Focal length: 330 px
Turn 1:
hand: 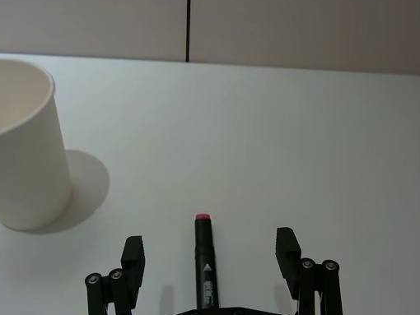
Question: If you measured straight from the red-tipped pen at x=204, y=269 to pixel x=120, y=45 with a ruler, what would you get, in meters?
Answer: 0.330 metres

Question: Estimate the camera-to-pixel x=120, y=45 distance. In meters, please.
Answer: 0.449 metres

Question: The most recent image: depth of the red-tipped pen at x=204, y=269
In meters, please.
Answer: 0.280 metres

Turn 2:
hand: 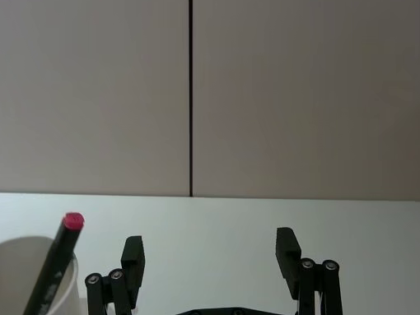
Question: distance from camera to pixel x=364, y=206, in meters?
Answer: 0.496 metres

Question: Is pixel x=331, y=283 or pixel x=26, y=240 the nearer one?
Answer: pixel x=331, y=283

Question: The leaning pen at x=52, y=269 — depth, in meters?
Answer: 0.236 metres

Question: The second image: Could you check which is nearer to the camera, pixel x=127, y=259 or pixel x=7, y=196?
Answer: pixel x=127, y=259

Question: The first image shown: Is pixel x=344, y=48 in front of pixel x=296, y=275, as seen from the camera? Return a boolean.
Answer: false

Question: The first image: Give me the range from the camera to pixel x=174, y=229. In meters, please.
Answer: 0.323 metres

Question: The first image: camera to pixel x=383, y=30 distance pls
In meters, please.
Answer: 0.441 metres

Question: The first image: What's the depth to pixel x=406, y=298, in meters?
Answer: 0.301 metres

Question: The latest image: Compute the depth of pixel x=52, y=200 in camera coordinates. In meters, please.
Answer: 0.484 metres

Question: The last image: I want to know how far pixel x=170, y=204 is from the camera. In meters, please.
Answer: 0.483 metres

